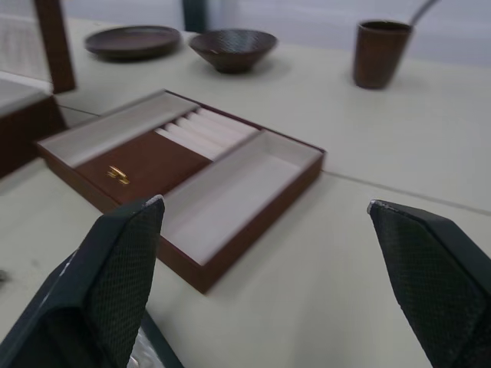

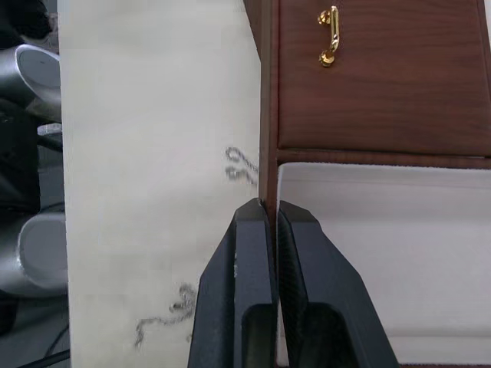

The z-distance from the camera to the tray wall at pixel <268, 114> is 9.7 cm.
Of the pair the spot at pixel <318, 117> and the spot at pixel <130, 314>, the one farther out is the spot at pixel <130, 314>.
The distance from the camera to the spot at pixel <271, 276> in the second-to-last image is 19.4 cm.
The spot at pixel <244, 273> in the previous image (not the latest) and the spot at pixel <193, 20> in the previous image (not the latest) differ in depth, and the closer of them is the spot at pixel <244, 273> in the previous image (not the latest).
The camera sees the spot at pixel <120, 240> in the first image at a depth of 6.8 cm.
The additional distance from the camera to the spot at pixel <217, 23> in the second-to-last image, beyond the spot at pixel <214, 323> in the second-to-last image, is 63.0 cm.
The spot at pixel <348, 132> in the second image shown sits 9.5 cm from the camera.
